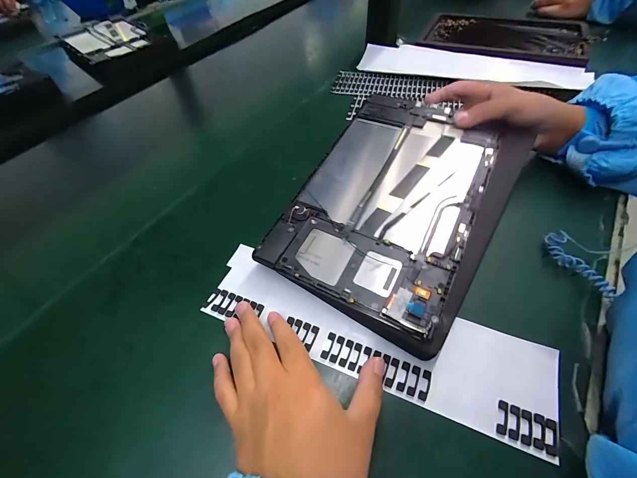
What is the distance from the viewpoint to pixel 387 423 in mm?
189

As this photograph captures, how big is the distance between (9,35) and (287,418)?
3.338 ft

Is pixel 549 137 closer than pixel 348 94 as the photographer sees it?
Yes

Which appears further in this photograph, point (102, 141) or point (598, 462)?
point (102, 141)

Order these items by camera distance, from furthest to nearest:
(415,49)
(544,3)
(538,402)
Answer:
(544,3) > (415,49) > (538,402)

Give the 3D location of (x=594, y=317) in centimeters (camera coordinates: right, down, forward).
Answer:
(20.9, 5.9, 22.1)

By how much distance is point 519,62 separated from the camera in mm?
450

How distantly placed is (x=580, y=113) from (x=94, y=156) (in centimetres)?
65.9

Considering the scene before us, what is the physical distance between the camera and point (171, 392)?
25.2 centimetres

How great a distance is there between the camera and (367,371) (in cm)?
19.4

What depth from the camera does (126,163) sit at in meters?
0.524

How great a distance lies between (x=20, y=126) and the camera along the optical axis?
451 mm

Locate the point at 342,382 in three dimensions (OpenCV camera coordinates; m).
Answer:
(0.017, 0.101, 0.206)

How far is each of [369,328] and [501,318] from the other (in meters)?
0.103

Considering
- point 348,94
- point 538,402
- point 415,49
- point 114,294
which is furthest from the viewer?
point 415,49

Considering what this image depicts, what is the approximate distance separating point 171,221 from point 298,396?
217 mm

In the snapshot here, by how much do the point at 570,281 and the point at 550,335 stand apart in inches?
2.32

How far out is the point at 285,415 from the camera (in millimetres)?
159

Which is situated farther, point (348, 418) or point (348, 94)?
point (348, 94)

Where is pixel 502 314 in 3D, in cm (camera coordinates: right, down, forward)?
(14.4, 5.9, 22.9)

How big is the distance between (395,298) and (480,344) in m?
0.074

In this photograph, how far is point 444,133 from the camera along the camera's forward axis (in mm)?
298

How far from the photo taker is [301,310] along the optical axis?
235 millimetres
